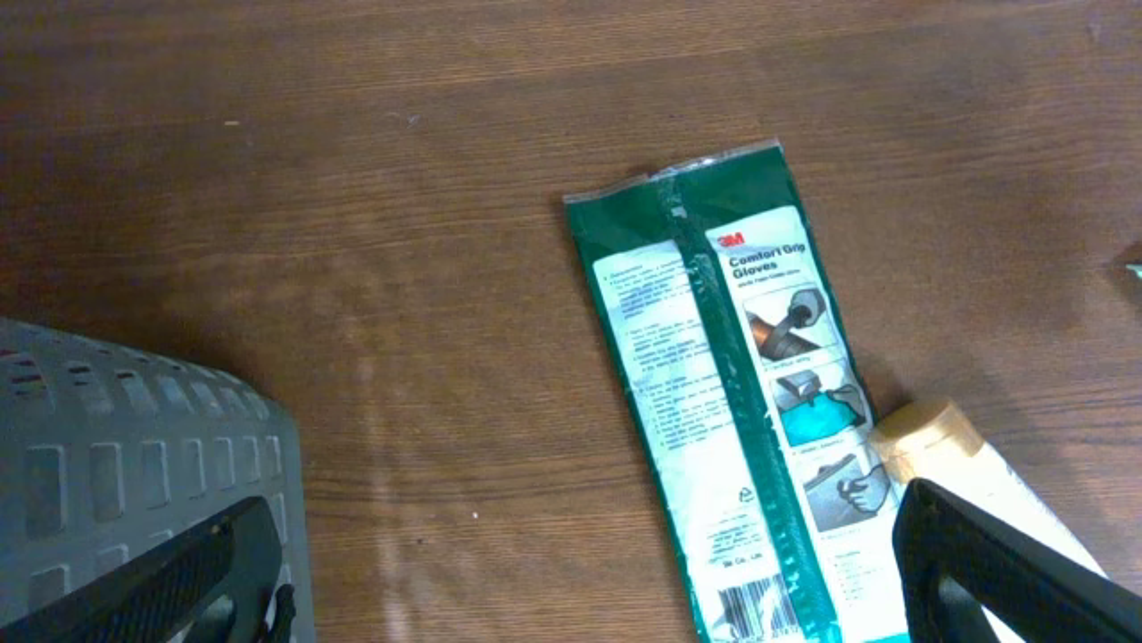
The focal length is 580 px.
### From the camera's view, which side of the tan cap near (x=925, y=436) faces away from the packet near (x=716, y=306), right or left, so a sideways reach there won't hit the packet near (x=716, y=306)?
right

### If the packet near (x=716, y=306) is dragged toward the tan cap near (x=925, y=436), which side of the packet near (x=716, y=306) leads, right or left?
right

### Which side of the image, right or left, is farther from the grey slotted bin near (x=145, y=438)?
right

